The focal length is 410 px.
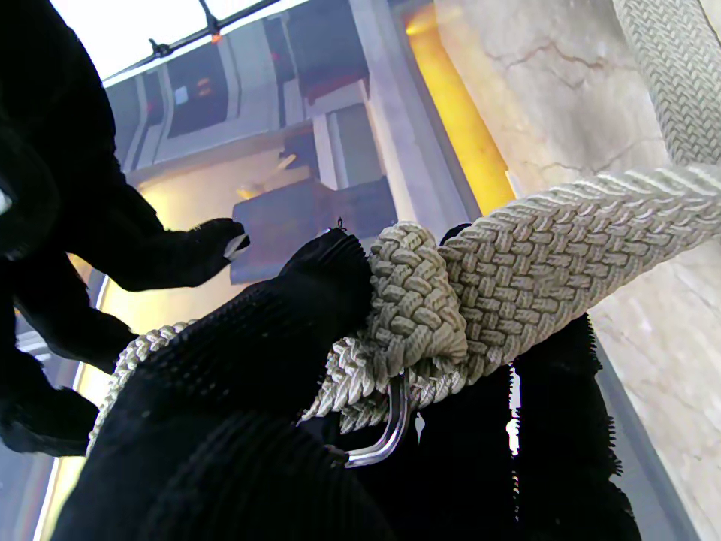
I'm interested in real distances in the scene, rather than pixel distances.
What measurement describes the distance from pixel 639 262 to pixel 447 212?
476mm

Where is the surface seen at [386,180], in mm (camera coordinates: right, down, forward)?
(40, -137, 636)

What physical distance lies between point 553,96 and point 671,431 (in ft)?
1.019

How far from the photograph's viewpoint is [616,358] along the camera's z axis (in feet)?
1.343

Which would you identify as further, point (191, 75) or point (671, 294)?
point (191, 75)

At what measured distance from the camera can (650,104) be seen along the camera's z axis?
0.797ft

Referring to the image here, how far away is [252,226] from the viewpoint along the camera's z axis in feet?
2.110

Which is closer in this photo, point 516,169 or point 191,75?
point 516,169

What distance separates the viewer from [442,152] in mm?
642

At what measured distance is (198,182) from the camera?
741 millimetres

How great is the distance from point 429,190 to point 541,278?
1.681ft

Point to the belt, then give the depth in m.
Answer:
[500,279], 0.111 m

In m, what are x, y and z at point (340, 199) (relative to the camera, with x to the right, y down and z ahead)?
(-0.030, -0.108, 0.634)

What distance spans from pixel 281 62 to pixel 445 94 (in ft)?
1.232

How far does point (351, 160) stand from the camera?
678 millimetres

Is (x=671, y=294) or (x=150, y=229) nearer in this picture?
(x=150, y=229)

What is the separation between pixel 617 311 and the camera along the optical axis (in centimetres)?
37.5

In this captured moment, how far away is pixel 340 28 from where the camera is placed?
2.823 feet
